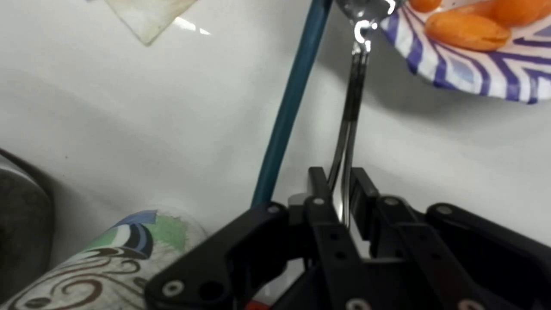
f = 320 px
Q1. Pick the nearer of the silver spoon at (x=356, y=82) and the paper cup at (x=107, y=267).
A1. the paper cup

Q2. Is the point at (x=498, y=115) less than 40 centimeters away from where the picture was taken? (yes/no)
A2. yes

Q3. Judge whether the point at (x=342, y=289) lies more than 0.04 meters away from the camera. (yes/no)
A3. yes

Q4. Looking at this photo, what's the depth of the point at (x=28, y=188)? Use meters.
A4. 0.171 meters

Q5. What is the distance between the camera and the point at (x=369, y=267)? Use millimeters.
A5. 92 millimeters

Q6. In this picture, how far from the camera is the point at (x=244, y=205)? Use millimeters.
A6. 192 millimeters

